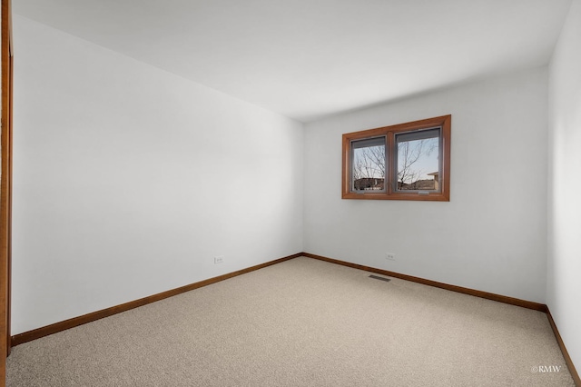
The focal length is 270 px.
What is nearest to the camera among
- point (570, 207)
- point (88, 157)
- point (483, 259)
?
point (570, 207)

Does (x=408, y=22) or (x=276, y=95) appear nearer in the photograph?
(x=408, y=22)

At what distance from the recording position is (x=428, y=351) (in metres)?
2.03

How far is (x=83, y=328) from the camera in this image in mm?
2344

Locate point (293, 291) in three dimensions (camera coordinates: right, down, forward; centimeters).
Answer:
(4, 120, 328)

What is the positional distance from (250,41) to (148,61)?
1.21m

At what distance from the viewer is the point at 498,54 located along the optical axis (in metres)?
2.55

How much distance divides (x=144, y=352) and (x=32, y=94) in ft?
7.38

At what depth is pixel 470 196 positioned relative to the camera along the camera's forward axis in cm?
318

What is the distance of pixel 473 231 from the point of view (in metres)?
3.17

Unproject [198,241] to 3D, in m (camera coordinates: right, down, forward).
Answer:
(-1.17, 0.60, 3.38)

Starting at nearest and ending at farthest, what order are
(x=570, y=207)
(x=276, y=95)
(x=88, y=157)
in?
1. (x=570, y=207)
2. (x=88, y=157)
3. (x=276, y=95)

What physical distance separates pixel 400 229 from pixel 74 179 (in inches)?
150

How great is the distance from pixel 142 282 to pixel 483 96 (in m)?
4.37

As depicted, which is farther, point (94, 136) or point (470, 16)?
point (94, 136)

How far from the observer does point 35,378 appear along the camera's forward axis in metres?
1.71

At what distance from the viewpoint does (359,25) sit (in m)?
2.17

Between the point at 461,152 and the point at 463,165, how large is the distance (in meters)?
0.17

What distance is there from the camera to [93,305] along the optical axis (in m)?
2.50

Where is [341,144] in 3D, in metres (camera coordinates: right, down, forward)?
(0.87, -0.82, 4.49)

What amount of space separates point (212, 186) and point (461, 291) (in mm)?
3376

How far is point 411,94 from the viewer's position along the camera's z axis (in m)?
3.54

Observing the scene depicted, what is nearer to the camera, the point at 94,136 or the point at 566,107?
the point at 566,107
